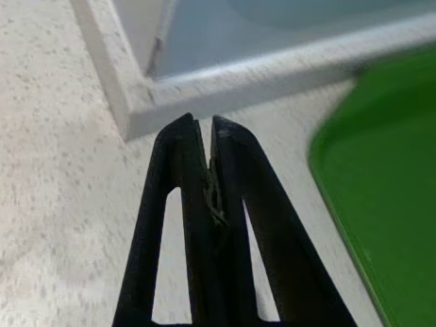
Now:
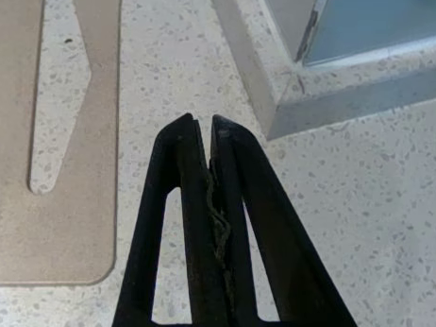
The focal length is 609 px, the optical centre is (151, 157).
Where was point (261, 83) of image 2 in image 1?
[118, 94]
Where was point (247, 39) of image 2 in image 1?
[106, 55]
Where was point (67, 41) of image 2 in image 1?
out of view
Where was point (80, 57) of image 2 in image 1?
out of view
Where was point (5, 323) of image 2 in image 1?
out of view
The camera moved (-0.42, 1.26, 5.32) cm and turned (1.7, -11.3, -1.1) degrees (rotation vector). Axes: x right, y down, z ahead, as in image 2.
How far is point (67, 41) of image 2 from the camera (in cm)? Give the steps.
Same point in image 1: out of view, so can't triangulate
Estimated depth ≈ 38.0 cm
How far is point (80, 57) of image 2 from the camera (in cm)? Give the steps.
Same point in image 1: out of view, so can't triangulate
Estimated depth ≈ 37.5 cm
